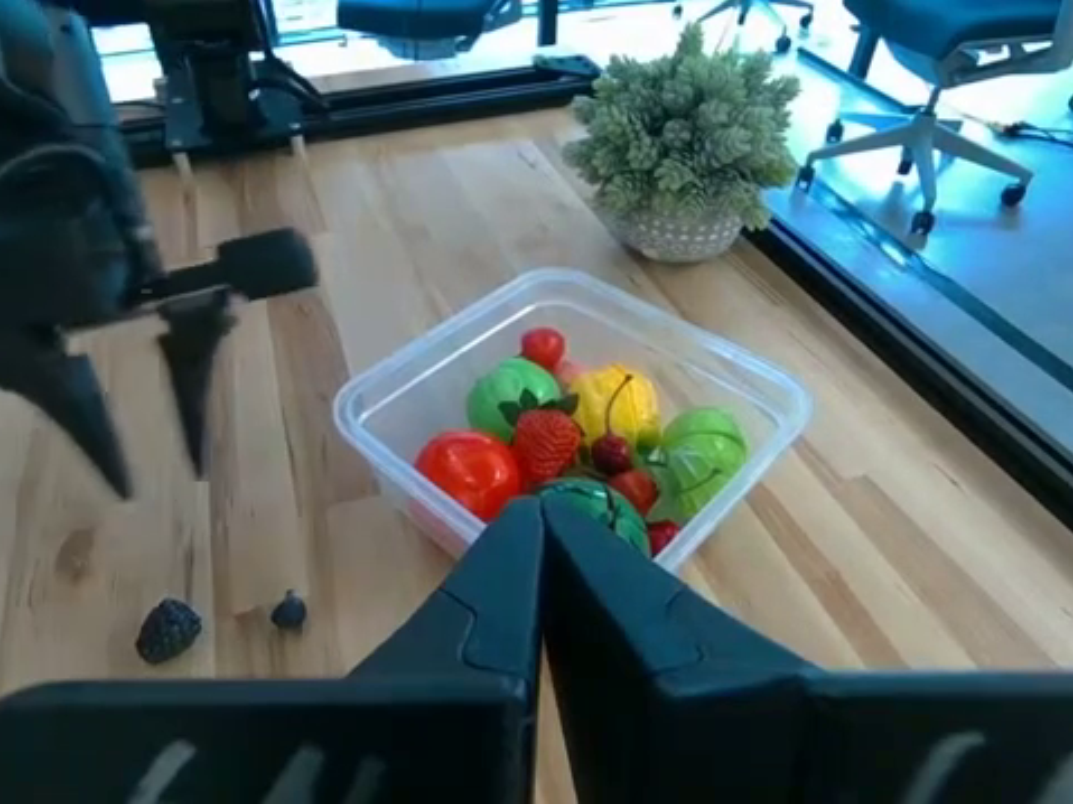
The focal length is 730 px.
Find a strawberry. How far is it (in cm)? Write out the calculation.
Position in the image: (545, 444)
Endpoints: (512, 443), (577, 424)
Span in pixels = sqrt((577 - 512)^2 + (443 - 424)^2) = 68 px
Real span: about 3.3 cm
Distance = focal length * real span / span in pixels = 730 * 3.3 / 68 = 35.4 cm
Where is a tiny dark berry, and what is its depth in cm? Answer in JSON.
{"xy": [173, 623], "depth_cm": 31.7}
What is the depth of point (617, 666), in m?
0.067
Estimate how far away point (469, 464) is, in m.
0.339
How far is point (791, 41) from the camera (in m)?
3.543
